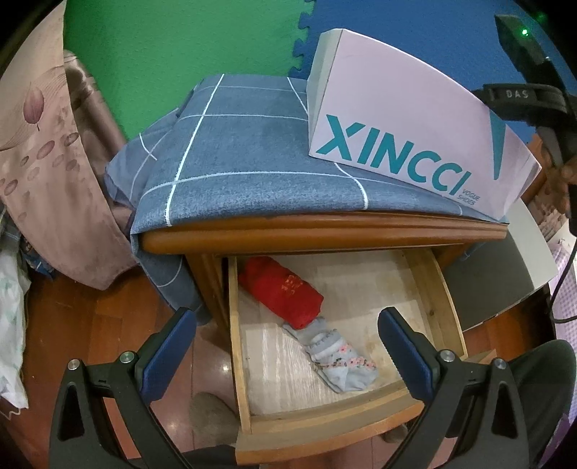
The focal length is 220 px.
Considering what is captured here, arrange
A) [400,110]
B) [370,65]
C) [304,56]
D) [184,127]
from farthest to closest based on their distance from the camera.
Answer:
[304,56], [184,127], [400,110], [370,65]

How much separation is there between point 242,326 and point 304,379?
118 mm

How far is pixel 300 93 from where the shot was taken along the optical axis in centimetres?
29.7

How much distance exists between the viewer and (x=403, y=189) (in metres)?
0.163

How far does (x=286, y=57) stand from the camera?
1.194 ft

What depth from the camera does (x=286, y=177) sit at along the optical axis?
14.4 cm

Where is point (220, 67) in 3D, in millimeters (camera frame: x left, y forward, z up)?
(150, 362, 396)

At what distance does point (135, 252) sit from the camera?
132 millimetres

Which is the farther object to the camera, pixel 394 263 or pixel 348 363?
pixel 394 263

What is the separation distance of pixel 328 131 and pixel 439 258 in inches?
13.20

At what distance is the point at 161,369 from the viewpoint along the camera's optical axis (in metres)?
0.065

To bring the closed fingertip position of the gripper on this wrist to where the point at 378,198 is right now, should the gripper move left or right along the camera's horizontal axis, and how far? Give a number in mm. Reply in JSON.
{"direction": "right", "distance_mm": 64}

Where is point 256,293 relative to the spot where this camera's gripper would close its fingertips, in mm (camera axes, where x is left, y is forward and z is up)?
(43, 176, -33)

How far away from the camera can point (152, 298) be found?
0.531 m

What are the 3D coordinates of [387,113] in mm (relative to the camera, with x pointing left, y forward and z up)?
(-77, 137, 101)

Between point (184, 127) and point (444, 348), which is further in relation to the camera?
point (444, 348)

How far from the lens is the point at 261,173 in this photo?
0.146 meters

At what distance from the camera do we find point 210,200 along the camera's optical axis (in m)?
0.125

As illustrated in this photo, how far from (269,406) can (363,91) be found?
1.183 ft

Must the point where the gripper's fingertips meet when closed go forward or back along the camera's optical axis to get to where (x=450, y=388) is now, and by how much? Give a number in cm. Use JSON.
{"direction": "back", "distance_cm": 8.8}

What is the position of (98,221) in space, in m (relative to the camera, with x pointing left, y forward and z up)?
(0.432, 0.369, 0.054)

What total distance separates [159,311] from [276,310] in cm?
41.2

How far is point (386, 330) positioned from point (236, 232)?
0.104 metres

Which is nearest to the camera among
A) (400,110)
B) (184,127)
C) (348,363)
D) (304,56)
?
(400,110)

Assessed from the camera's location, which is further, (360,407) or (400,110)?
(360,407)

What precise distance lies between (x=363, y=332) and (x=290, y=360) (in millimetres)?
128

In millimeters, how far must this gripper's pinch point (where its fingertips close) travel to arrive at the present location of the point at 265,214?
55
